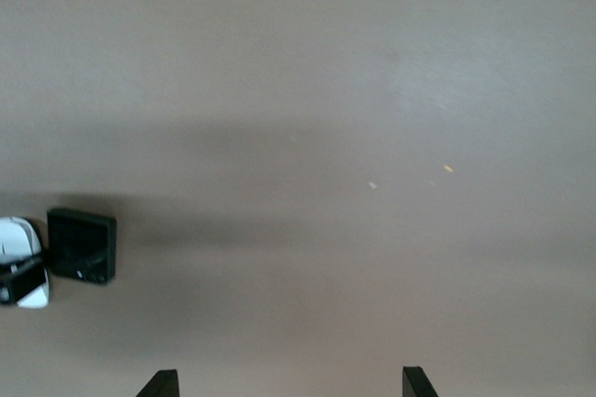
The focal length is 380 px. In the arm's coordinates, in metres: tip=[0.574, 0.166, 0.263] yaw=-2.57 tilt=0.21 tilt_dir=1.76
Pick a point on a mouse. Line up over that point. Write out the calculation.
Mouse: pixel (18, 235)
Going straight down, the gripper lands at: (322, 216)
Offset right in the picture ≈ -0.345 m
Offset up in the picture ≈ -0.019 m
Picture right, in the arm's axes = (cos(yaw), sin(yaw)) = (cos(-2.57), sin(-2.57)) = (-0.841, -0.541)
Picture up, in the arm's axes = (-sin(yaw), cos(yaw)) = (0.541, -0.841)
Move = offset right × picture right + offset up × picture up = -0.345 × (-0.841, -0.541) + (-0.019) × (0.541, -0.841) = (0.280, 0.203) m
Goal = tip + move = (0.574, 0.166) + (0.280, 0.203) = (0.854, 0.369) m
Length of the move = √(0.280² + 0.203²) = 0.346 m
Lined up before moving (within 0.02 m)? 0.346 ≥ 0.02, so no
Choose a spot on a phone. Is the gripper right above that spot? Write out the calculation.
Phone: pixel (82, 246)
Going straight down, the gripper lands at: (322, 216)
Offset right in the picture ≈ -0.275 m
Offset up in the picture ≈ -0.034 m
Picture right, in the arm's axes = (cos(yaw), sin(yaw)) = (cos(-2.57), sin(-2.57)) = (-0.841, -0.541)
Picture up, in the arm's axes = (-sin(yaw), cos(yaw)) = (0.541, -0.841)
Move = offset right × picture right + offset up × picture up = -0.275 × (-0.841, -0.541) + (-0.034) × (0.541, -0.841) = (0.213, 0.177) m
Goal = tip + move = (0.574, 0.166) + (0.213, 0.177) = (0.787, 0.343) m
Length of the move = √(0.213² + 0.177²) = 0.277 m
Lined up (within 0.02 m)? 0.277 ≥ 0.02, so no
